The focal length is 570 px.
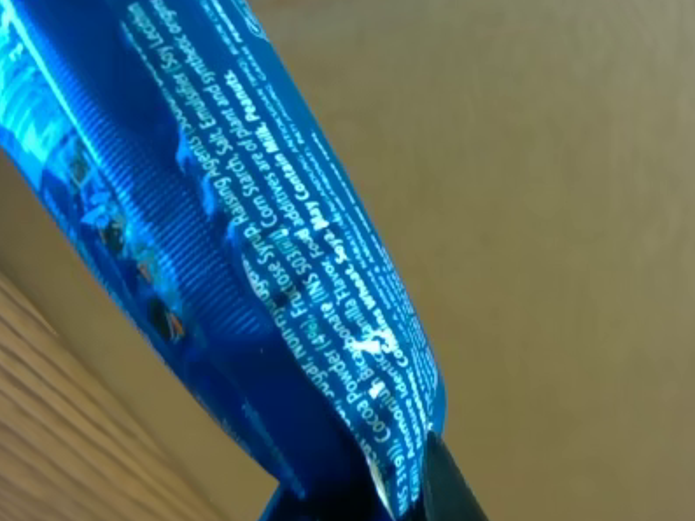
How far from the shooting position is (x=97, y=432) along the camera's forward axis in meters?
0.281

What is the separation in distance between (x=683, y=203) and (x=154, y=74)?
9.51 inches

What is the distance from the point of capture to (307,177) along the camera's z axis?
3.26 inches

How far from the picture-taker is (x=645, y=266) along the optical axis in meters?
0.268

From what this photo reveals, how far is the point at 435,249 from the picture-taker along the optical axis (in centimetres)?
26.1

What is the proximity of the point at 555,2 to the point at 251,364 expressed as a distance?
0.175 m

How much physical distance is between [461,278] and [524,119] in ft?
0.279

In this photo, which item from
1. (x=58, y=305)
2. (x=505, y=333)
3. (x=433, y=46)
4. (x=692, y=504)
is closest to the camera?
(x=433, y=46)

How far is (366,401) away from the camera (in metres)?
0.075

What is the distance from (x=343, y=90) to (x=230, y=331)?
0.153 metres

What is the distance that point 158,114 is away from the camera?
0.078 m

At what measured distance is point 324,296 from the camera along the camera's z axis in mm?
77

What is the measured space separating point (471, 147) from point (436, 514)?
18.2 cm

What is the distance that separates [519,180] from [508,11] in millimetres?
71

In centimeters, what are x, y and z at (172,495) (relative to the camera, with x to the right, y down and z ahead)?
(-9.9, 13.4, 32.9)

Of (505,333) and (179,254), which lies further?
(505,333)

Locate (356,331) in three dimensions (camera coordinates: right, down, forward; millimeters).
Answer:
(1, 10, 78)

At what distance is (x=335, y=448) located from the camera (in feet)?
0.242

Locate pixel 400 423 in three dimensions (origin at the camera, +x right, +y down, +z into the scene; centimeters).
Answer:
(0.7, 2.2, 7.7)

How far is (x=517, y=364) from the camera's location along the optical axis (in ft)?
1.038

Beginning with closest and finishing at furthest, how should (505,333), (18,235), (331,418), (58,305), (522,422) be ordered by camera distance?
(331,418)
(18,235)
(58,305)
(505,333)
(522,422)

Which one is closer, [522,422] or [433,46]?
[433,46]

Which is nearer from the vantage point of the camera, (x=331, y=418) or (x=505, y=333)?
(x=331, y=418)
